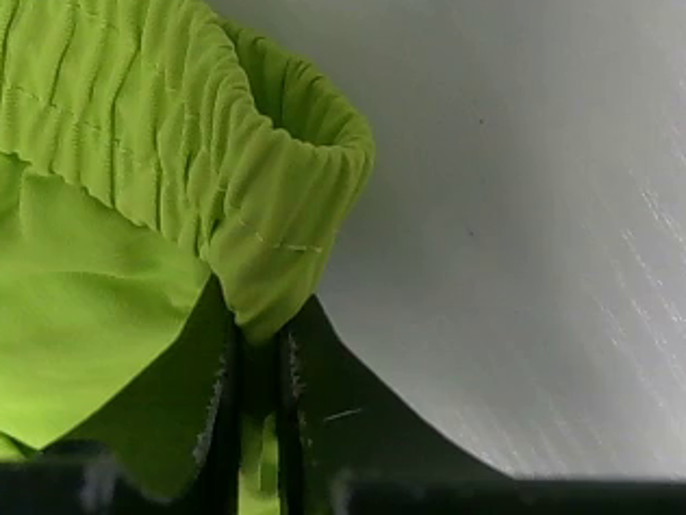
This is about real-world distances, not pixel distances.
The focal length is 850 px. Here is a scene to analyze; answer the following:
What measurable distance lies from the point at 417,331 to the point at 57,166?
3.35 inches

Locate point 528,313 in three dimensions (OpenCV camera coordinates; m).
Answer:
(0.033, 0.009, 0.159)

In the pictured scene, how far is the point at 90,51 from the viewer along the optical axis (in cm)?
16.4

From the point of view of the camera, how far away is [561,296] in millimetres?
156

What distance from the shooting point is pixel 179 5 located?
0.525 feet

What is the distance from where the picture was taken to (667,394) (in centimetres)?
15.8

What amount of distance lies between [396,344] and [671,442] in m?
0.053

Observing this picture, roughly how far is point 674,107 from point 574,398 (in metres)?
0.056

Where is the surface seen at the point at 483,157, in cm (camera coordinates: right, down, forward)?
(2.3, -1.8, 15.0)

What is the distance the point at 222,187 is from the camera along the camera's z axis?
14.4 cm

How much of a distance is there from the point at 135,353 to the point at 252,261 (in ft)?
0.191

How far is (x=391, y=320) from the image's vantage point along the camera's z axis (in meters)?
0.168

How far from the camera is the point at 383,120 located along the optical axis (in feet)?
0.501

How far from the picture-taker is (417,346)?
168 mm

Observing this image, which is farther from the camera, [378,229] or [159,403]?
[378,229]

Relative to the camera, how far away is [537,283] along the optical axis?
0.513 ft

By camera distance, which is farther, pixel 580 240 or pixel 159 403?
pixel 580 240

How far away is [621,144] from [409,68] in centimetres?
3.8

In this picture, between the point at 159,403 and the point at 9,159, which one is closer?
the point at 159,403

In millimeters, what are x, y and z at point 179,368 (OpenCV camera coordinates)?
(-21, 13, 106)

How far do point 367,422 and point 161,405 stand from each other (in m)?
0.023
